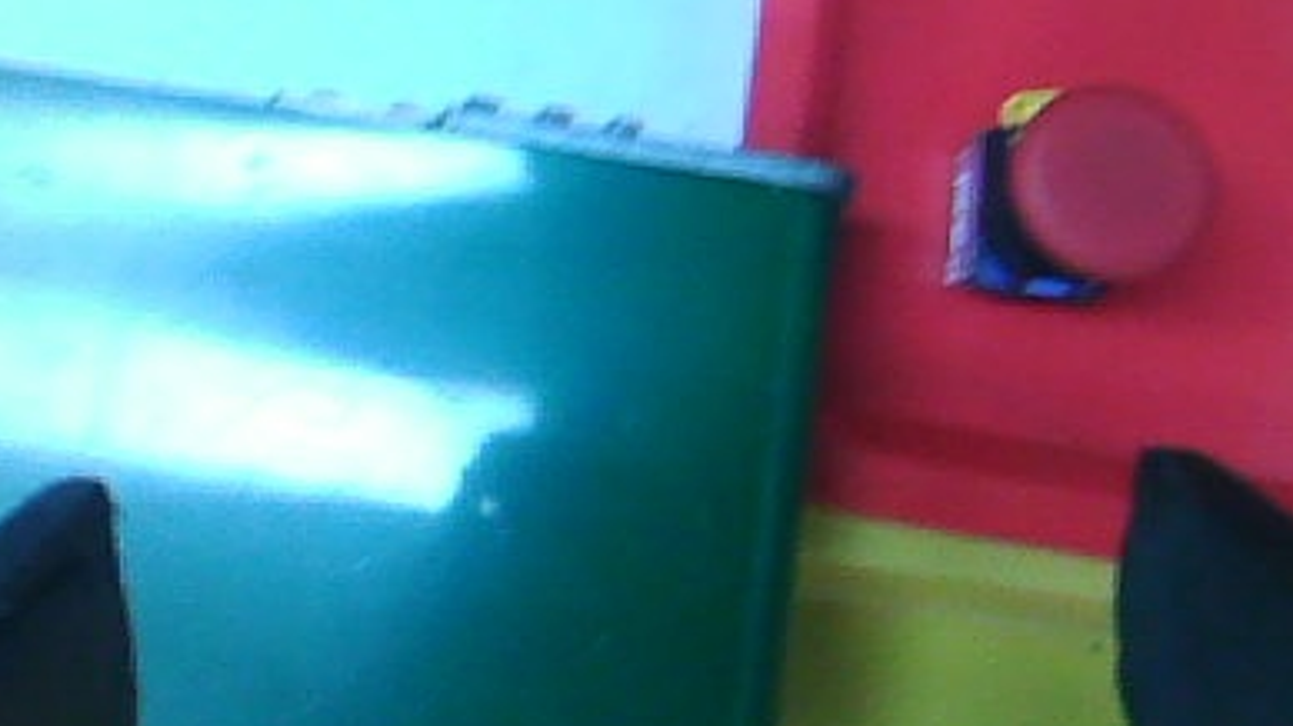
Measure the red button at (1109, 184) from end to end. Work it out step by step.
Physical span ≈ 3.7 cm
Edge pixels: (1011, 184), (1214, 184)
Span in pixels = 1214 - 1011 = 203 px
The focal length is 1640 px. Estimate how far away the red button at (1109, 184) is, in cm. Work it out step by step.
Depth = focal length * physical span / span in pixels = 1640 * 3.7 / 203 = 29.9 cm
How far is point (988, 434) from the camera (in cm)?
37.0
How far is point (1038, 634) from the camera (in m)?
0.36
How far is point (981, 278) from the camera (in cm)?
36.4
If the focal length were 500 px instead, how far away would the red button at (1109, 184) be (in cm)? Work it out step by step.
Depth = focal length * physical span / span in pixels = 500 * 3.7 / 203 = 9.1 cm
